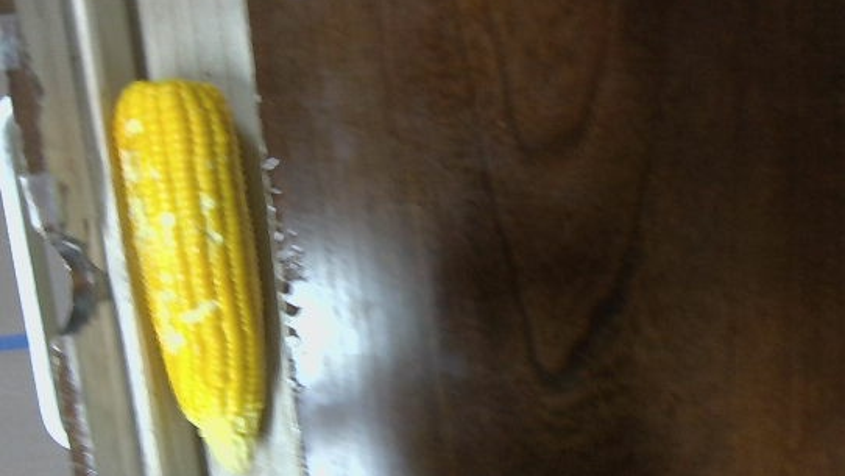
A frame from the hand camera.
So how long's the corn at (x=178, y=170) (m)?
Answer:
approximately 0.176 metres
Work out how far the corn at (x=178, y=170) is from the camera's viewpoint. (in m)
Answer:
approximately 0.302 metres
